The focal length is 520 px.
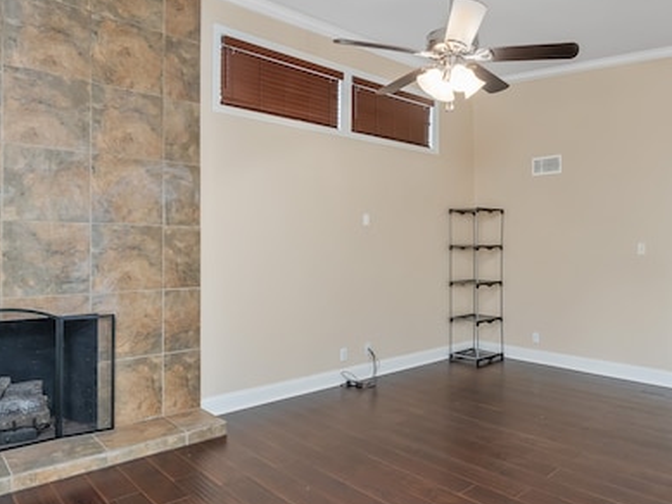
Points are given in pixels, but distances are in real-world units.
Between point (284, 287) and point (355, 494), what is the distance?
2.06 metres

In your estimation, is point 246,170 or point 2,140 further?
point 246,170

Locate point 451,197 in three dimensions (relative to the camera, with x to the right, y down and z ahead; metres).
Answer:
(1.34, -0.62, 5.91)

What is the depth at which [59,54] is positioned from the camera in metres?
3.48

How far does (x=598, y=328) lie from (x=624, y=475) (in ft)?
8.19

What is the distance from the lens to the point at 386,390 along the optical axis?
15.4 feet

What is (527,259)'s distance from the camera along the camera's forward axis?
565 cm

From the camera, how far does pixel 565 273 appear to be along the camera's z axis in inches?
210

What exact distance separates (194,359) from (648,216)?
13.9 feet

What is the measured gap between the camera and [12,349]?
3392mm

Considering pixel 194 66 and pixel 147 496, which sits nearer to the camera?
pixel 147 496

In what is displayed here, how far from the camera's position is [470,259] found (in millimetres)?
6090

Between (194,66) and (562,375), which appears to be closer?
(194,66)

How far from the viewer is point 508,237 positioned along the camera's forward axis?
19.1 feet

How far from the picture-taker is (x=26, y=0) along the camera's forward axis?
3.38m

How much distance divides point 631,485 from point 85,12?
436 cm

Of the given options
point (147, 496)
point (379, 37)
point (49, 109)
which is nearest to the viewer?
point (147, 496)

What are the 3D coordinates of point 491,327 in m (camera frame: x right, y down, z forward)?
(1.85, 0.89, 6.01)

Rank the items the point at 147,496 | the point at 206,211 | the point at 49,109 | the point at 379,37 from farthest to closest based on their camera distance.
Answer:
the point at 379,37
the point at 206,211
the point at 49,109
the point at 147,496

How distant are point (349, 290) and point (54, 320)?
7.92ft

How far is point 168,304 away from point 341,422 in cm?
151

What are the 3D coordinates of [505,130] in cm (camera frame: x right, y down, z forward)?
(195, -139, 581)

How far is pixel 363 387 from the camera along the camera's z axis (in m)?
4.78
